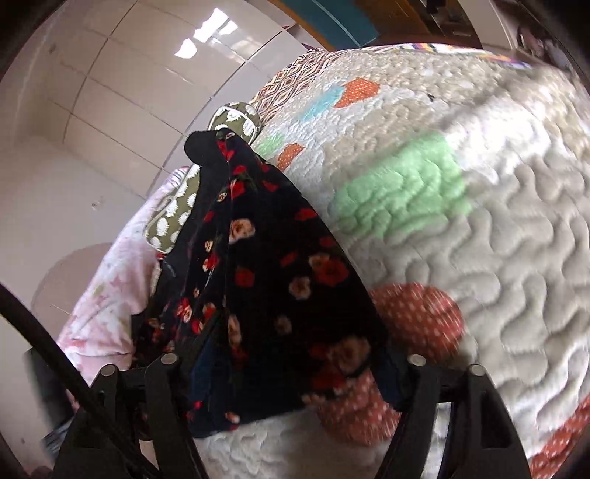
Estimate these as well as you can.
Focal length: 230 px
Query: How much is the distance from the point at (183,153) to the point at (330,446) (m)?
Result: 2.254 meters
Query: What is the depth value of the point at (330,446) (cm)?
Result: 9.1 centimeters
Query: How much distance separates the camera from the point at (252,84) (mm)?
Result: 1540 millimeters
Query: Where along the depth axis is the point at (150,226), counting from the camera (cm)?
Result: 49.7 centimeters
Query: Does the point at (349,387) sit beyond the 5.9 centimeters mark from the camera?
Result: Yes
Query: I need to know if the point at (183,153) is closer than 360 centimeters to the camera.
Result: Yes
